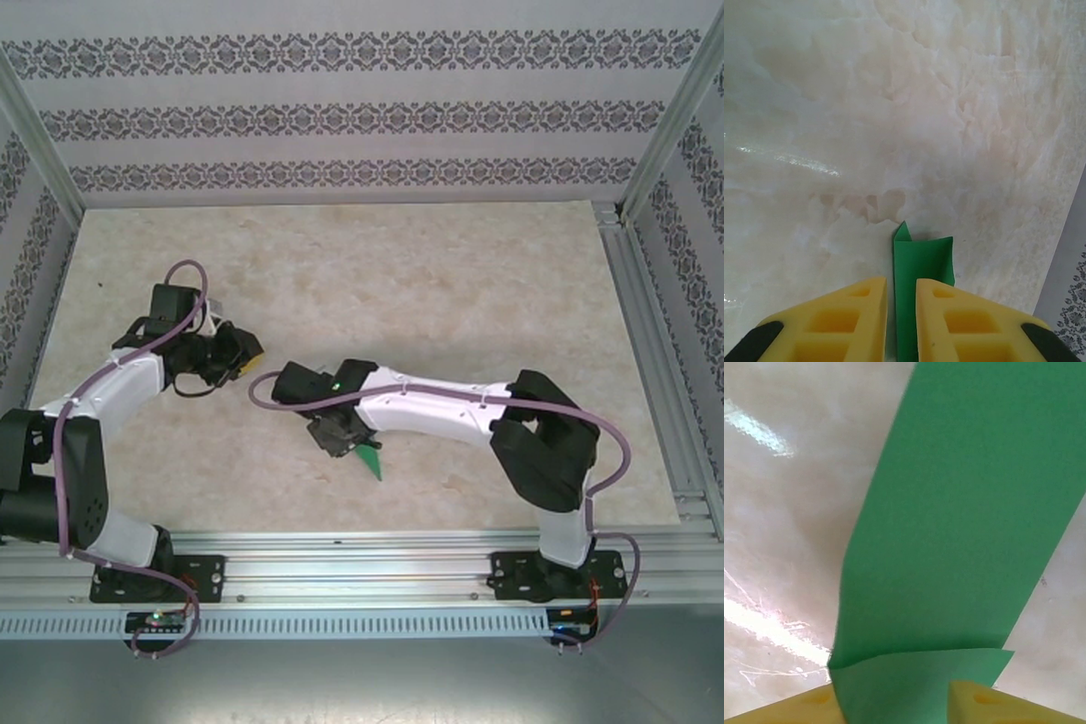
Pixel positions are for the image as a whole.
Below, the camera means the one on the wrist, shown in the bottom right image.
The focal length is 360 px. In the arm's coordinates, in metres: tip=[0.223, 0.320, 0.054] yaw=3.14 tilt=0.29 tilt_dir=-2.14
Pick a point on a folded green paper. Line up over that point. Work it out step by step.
Folded green paper: pixel (974, 520)
Going straight down, the gripper lands at: (882, 627)
Error right in the picture: about 0.033 m
Error up in the picture: about 0.041 m
Picture right, in the arm's axes = (cos(yaw), sin(yaw)) = (cos(3.14), sin(3.14)) = (-1.000, 0.002)
Picture up, in the arm's axes = (-sin(yaw), cos(yaw)) = (-0.002, -1.000)
Move = error right * picture right + error up * picture up = 0.033 * (-1.000, 0.002) + 0.041 * (-0.002, -1.000) = (-0.033, -0.041) m
Goal = tip + move = (0.223, 0.320) + (-0.033, -0.041) = (0.190, 0.279) m
Length of the move = sqrt((-0.033)^2 + (-0.041)^2) = 0.053 m
Lined up to begin with (within 0.02 m)? 0.053 >= 0.02, so no
